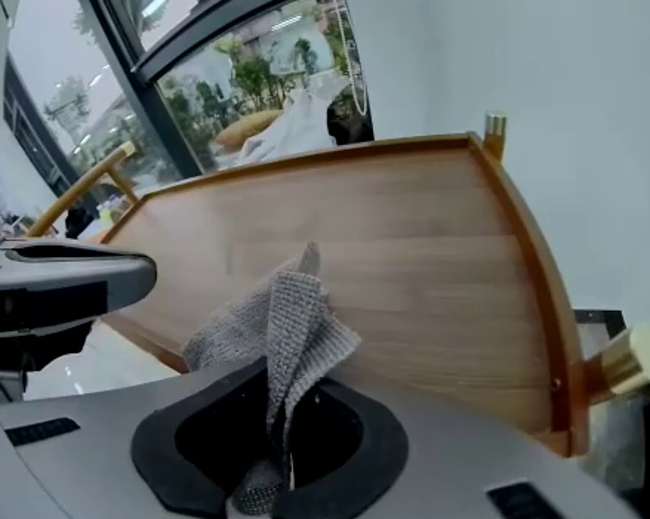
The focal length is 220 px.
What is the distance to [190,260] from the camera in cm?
22.0

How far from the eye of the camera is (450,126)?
1.164 ft

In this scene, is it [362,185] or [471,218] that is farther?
[362,185]

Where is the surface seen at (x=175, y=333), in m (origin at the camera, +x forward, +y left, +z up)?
(0.159, 0.124, -0.066)

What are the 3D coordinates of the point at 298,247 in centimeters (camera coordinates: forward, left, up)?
(19.2, 2.3, 1.0)

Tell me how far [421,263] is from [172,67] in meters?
1.074

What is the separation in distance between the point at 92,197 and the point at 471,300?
268.9cm

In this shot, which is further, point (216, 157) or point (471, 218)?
point (216, 157)

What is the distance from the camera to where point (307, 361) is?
7.7 cm

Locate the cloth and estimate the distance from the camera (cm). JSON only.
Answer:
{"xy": [280, 315], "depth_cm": 9.1}

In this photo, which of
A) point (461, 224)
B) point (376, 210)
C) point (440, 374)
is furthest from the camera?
point (376, 210)

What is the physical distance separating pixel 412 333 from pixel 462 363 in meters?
0.032

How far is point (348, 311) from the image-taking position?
0.143 meters

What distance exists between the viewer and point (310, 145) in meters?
0.443

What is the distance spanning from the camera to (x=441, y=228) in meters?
0.167

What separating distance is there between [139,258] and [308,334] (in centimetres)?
11.0

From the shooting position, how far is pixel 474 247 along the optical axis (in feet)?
0.490

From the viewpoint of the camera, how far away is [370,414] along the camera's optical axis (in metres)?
0.067
